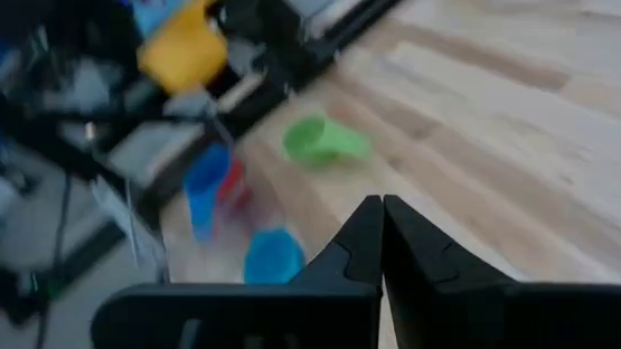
If pixel rows were numbered from the bottom of the photo upward, which of the medium blue cup at column 276, row 257 or the green cup at column 318, row 141 would sit on a lower-numbered row?
=> The medium blue cup
If I widen the canvas only on the side where the green cup at column 318, row 141 lies relative to the gripper, do I extend the left or right edge?
=> Left
Picture a shutter sliding down over the image from the top. Which gets covered first: the green cup at column 318, row 141 or the medium blue cup at column 276, row 257?
=> The green cup
If I nudge the green cup at column 318, row 141 horizontally to decrease its separation from the gripper, does it move left or right?
=> Right
